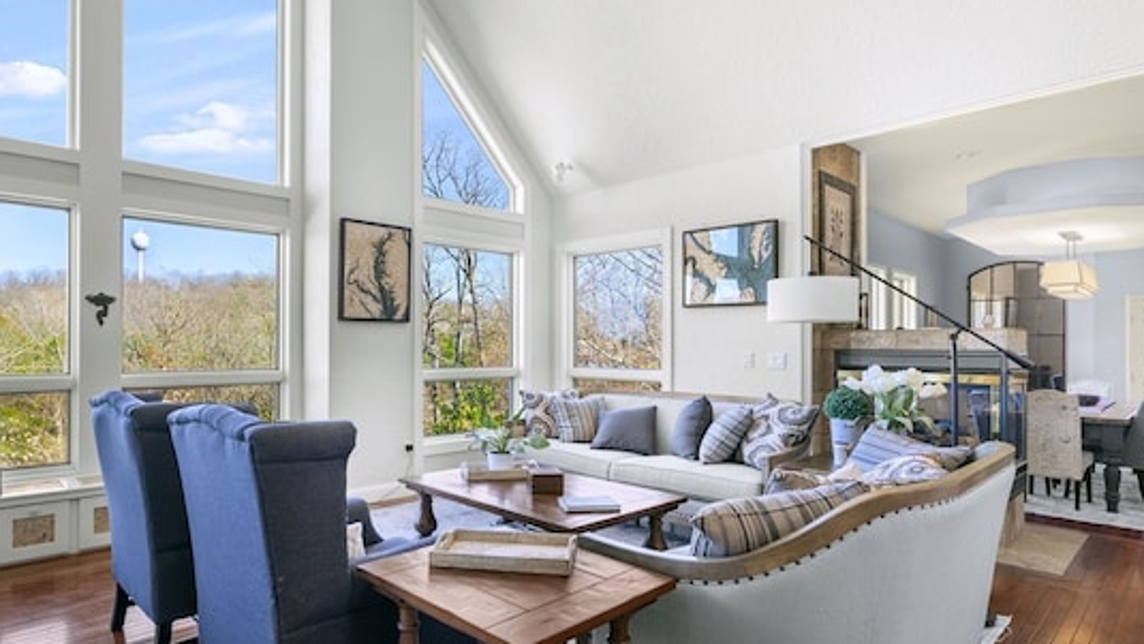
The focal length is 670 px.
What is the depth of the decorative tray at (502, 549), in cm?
178.3
